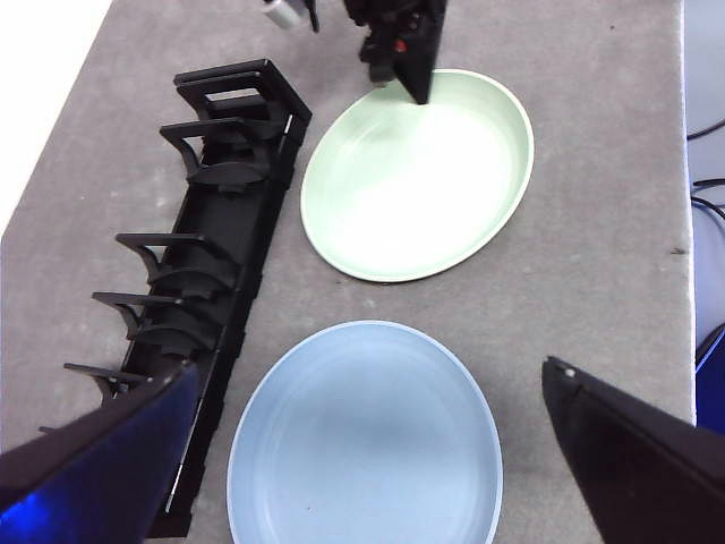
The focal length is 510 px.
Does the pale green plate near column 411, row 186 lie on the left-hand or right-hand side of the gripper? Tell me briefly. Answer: Easy: right.
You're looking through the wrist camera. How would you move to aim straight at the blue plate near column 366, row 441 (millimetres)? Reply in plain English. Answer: 3 mm to the left and 172 mm down to line up with the blue plate near column 366, row 441.
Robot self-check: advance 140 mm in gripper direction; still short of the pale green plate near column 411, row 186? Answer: Yes
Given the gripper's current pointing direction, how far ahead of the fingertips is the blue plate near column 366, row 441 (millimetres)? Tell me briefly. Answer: Something like 190 mm.
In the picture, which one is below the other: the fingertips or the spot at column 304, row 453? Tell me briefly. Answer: The spot at column 304, row 453 appears below the fingertips in the picture.
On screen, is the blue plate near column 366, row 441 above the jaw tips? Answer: No.
